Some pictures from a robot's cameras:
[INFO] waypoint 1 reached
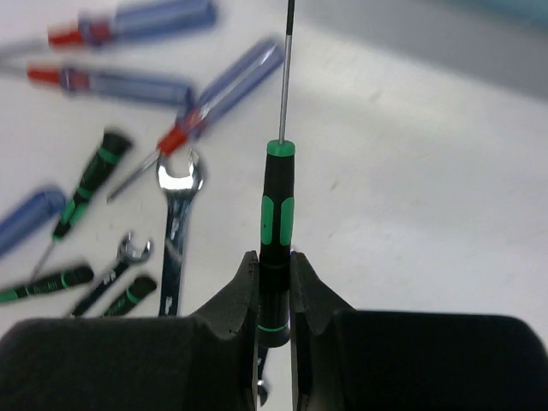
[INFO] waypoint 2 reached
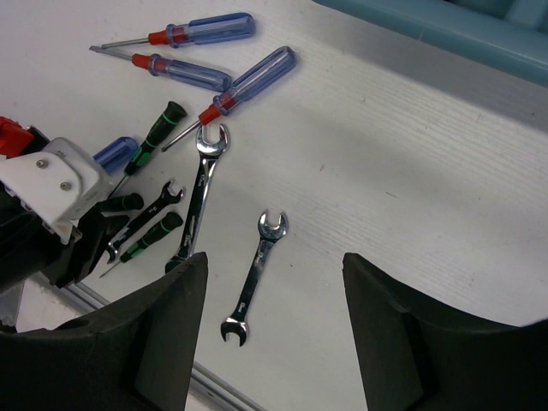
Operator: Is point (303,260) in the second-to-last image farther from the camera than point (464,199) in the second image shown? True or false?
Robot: False.
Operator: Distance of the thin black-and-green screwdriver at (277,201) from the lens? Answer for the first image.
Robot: 12.0 centimeters.
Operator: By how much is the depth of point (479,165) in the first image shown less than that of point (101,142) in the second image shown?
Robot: 13.5 centimeters.
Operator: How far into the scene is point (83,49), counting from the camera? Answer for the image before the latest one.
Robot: 21.6 centimeters.
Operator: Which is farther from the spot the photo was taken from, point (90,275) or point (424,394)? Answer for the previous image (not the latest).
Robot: Point (90,275).
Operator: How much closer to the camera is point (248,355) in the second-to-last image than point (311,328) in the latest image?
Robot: 25.3 centimeters.
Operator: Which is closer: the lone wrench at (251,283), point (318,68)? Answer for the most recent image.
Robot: Point (318,68).
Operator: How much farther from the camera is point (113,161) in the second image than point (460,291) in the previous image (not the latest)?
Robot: 9.2 centimeters.
